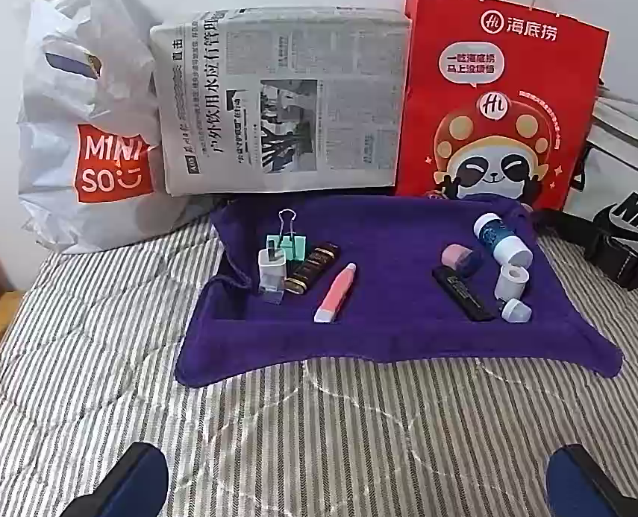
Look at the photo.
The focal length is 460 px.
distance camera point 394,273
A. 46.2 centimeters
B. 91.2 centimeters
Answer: A
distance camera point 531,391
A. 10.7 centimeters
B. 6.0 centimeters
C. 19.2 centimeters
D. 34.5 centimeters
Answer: D
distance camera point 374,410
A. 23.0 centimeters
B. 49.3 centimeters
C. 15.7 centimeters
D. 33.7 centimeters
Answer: D
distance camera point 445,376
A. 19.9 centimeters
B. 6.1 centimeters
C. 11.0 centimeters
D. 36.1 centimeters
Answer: D
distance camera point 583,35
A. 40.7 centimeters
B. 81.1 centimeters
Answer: A
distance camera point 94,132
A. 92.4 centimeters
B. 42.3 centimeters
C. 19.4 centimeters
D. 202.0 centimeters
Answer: B
